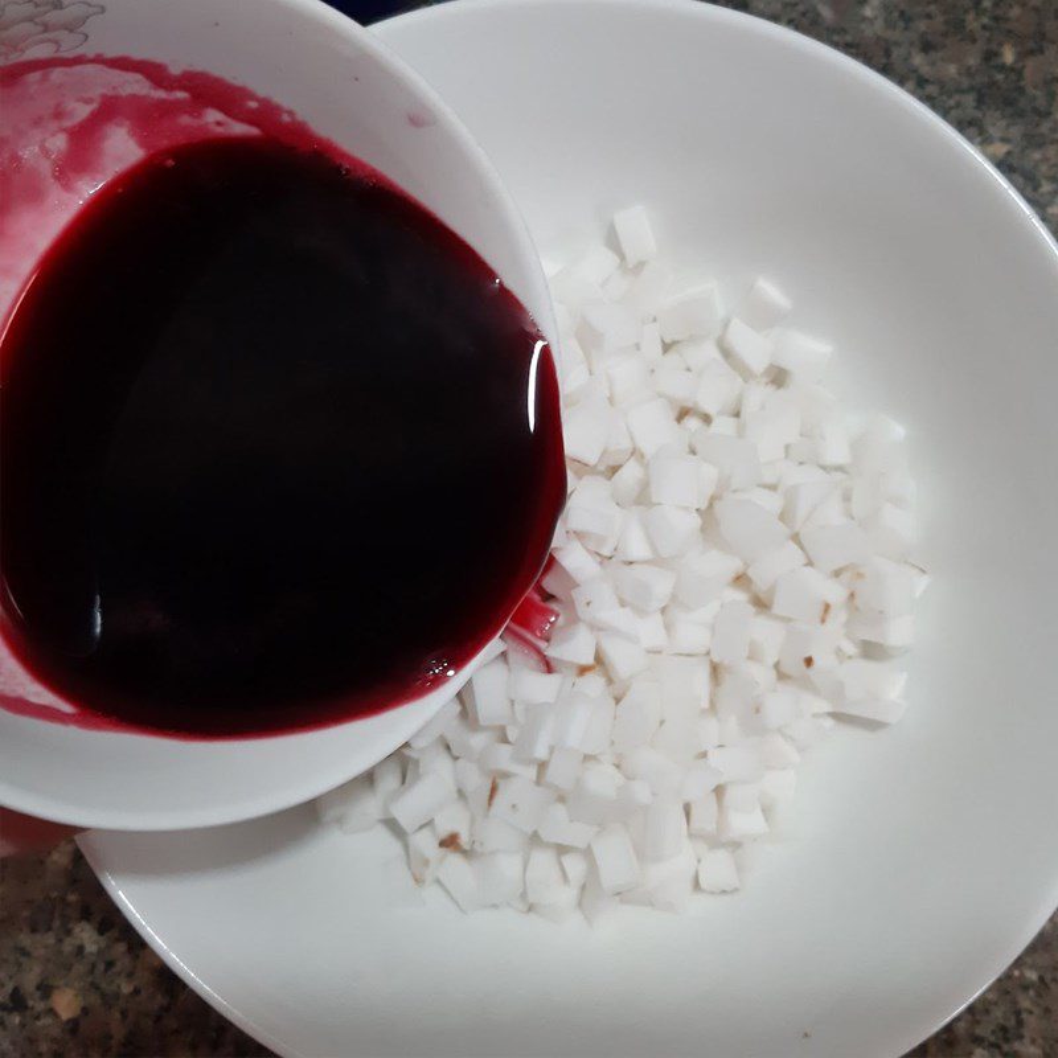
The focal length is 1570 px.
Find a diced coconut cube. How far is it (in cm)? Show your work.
Location: (615, 858)
Endpoints: (609, 825), (622, 892)
Size in the image = √((622 − 609)² + (892 − 825)²) = 68 px
True size ≈ 1.2 cm
Distance from the camera = focal length × true size / size in the image = 1570 × 1.2 / 68 = 27.7 cm
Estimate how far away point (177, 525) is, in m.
0.252
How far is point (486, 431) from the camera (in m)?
0.253
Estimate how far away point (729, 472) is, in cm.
29.0
